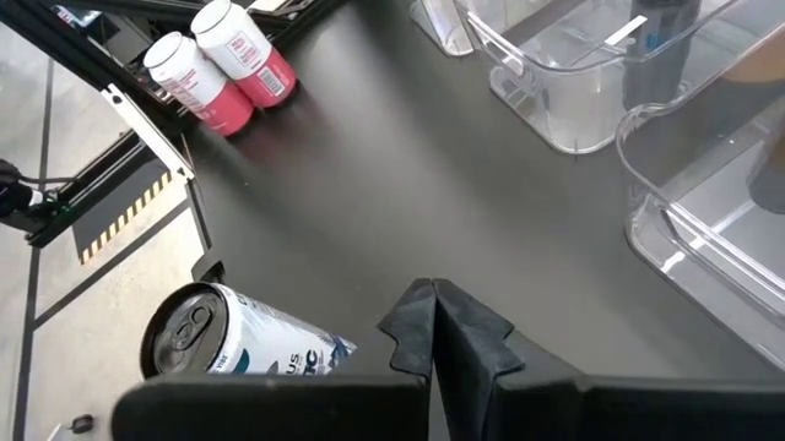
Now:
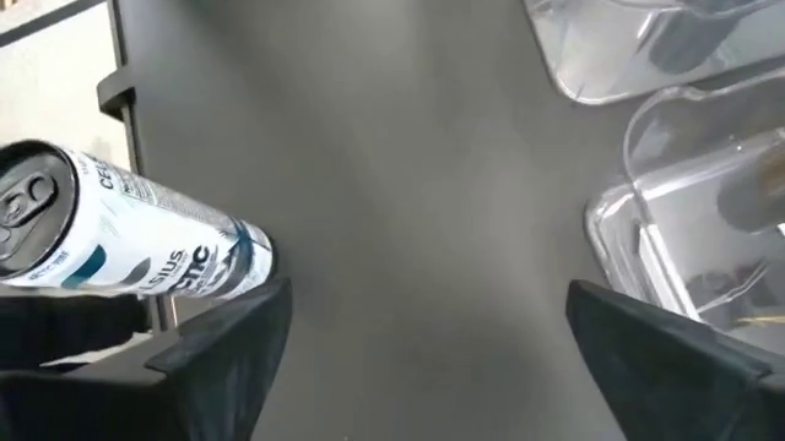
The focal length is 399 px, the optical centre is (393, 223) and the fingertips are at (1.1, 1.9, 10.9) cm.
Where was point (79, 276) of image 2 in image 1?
[235, 374]
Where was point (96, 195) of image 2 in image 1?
[238, 309]
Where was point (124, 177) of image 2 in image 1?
[250, 298]
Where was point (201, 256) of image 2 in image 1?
[312, 359]
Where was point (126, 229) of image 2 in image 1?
[260, 336]
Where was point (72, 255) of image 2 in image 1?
[229, 358]
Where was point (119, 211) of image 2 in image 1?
[254, 321]
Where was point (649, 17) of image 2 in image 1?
[598, 74]
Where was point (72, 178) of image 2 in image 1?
[222, 299]
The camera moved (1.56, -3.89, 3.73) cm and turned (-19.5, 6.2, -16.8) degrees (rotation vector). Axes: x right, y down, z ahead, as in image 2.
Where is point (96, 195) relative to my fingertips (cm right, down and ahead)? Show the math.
Same point in image 1: (238, 309)
Lens distortion: small
Corrected for the turn = (238, 309) rotated by (19.5, -6.2, 16.8) degrees = (186, 116)
Disparity in x = 186 - 96 = 90 px
Pixels from centre = 186 - 393 = -207 px
Depth = (focal length * move right - pixels from centre * move ahead) / disparity = (399 * 1.56 - (-207) * 3.73) / 90 = (622.44 - (-772.11)) / 90 = 1394.55 / 90 = 15.5 cm
Right of the camera = (x - centre x) * depth / focal length = (96 - 393) * 15.5 / 399 = -11.5 cm
Down from the camera = (y - centre y) * depth / focal length = (195 - 223) * 15.5 / 399 = -1.1 cm
From the fingertips = (right, down, depth) - fingertips = (-11.5, -1.1, 15.5) - (1.1, 1.9, 10.9) = (-12.6, -3.0, 4.6) cm
Is that point where the fingertips would close? no
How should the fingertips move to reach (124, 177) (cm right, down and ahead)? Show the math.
Same point in image 1: (250, 298)
Lens distortion: small
Corrected for the turn = (250, 298) rotated by (19.5, -6.2, 16.8) degrees = (201, 109)
Disparity in x = 201 - 124 = 77 px
Pixels from centre = 201 - 393 = -192 px
Depth = (focal length * move right - pixels from centre * move ahead) / disparity = (399 * 1.56 - (-192) * 3.73) / 77 = (622.44 - (-716.16)) / 77 = 1338.6 / 77 = 17.4 cm
Right of the camera ~ -11.9 cm
Down from the camera ~ -2.0 cm
From the fingertips = (right, down, depth) - fingertips = (-11.9, -2.0, 17.4) - (1.1, 1.9, 10.9) = (-13.0, -3.9, 6.5) cm
Is that point where the fingertips would close? no
